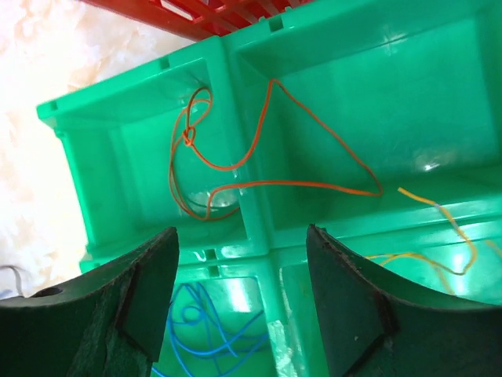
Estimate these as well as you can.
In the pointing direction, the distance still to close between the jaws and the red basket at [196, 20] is 10.8 centimeters.
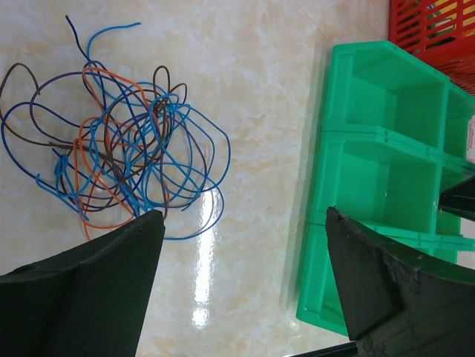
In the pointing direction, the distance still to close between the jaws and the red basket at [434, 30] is 35.0 centimeters.
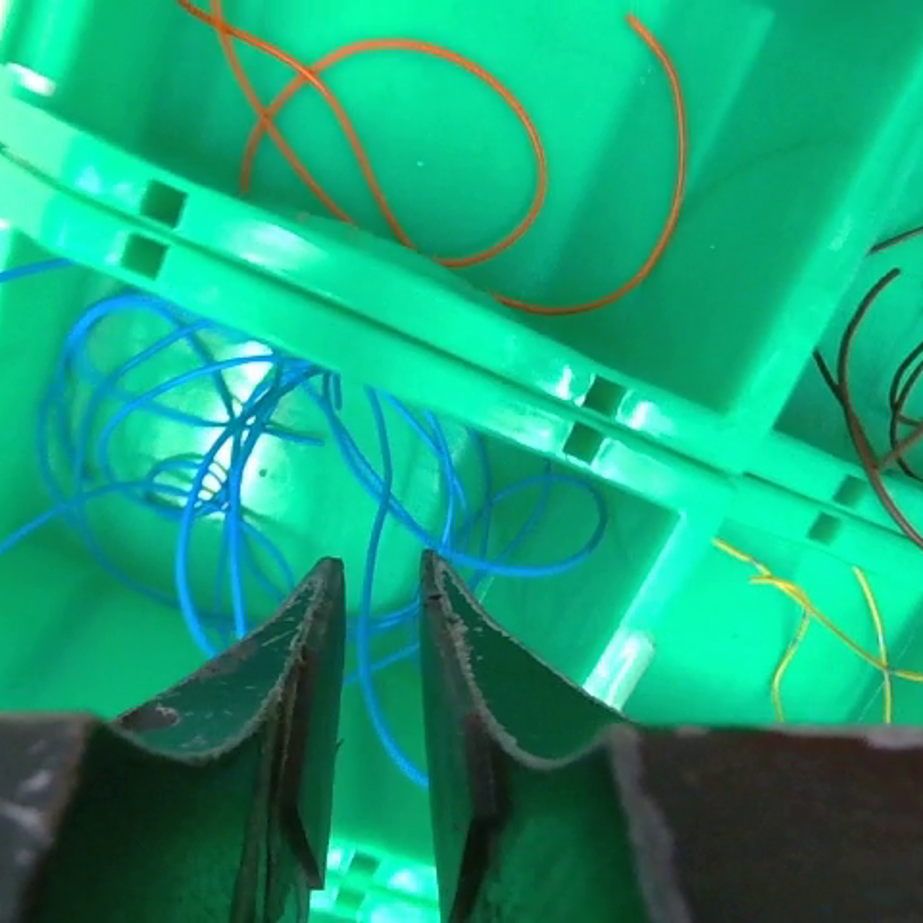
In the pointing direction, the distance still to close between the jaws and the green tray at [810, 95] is 8.6 centimeters.
